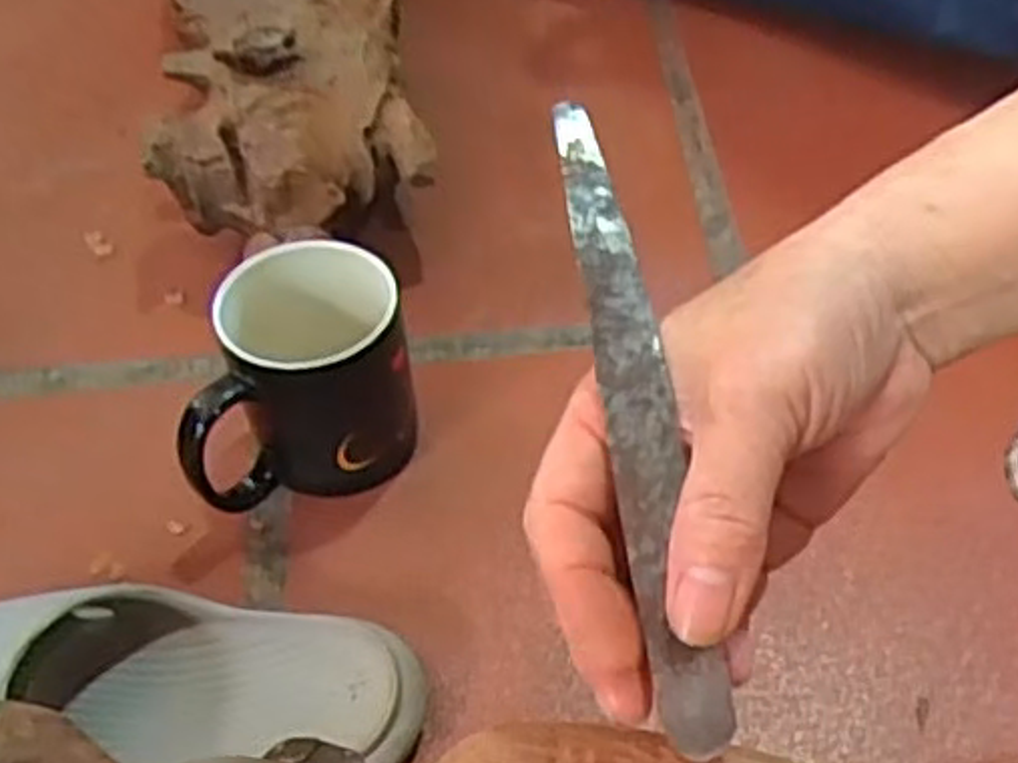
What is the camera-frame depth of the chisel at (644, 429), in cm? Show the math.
Opposite edges: (577, 105), (706, 762)
Physical span across the line of sight ≈ 17.0 cm
Apparent span = √((706 - 577)² + (762 - 105)²) = 670 px
Focal length ≈ 1180 px
Depth = focal length · physical span / apparent span = 1180 · 17.0 / 670 = 29.9 cm
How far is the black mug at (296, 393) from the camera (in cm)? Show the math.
Opposite edges: (300, 239), (301, 494)
Physical span across the line of sight ≈ 11.8 cm
Apparent span = √((301 - 300)² + (494 - 239)²) = 255 px
Depth = focal length · physical span / apparent span = 1180 · 11.8 / 255 = 54.6 cm
